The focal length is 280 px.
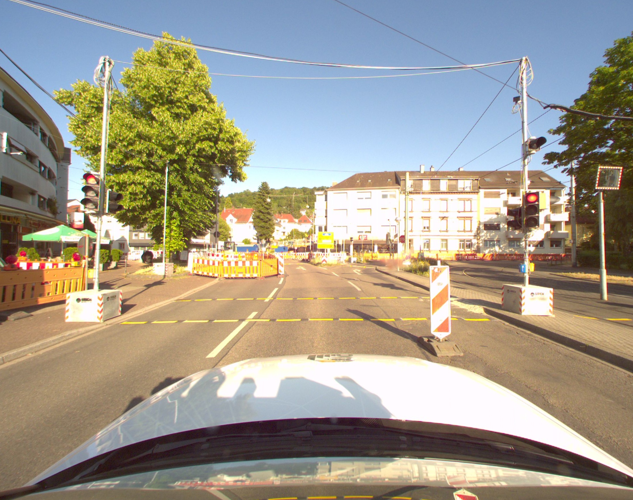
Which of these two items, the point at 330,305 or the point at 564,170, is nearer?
the point at 330,305

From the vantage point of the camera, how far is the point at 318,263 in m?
28.3

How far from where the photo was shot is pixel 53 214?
26.4 m

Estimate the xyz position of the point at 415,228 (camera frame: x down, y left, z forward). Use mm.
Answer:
(-3563, -16877, 46760)

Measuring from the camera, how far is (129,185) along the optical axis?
14422 mm

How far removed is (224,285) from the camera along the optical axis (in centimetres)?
1284

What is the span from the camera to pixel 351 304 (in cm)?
772

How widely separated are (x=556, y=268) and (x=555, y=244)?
88.0 feet

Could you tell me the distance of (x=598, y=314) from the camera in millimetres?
6885

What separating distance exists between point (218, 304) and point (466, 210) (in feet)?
156

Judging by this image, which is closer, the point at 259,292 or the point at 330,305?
the point at 330,305

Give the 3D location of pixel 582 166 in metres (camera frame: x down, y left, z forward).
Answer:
(-4.77, -15.33, 15.48)

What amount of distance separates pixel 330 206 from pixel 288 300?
139 feet

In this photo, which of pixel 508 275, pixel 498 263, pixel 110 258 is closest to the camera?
pixel 508 275

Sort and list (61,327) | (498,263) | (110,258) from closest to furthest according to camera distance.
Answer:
(61,327) < (110,258) < (498,263)

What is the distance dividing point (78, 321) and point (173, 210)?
39.5 feet

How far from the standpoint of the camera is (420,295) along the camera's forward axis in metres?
9.35

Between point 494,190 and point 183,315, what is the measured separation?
52252 mm

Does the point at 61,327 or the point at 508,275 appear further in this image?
the point at 508,275

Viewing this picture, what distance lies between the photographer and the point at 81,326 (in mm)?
5895

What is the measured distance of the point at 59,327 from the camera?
585cm

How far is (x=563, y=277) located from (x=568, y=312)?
12.8 metres

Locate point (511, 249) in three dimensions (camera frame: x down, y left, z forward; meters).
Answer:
(-0.10, -32.42, 45.20)
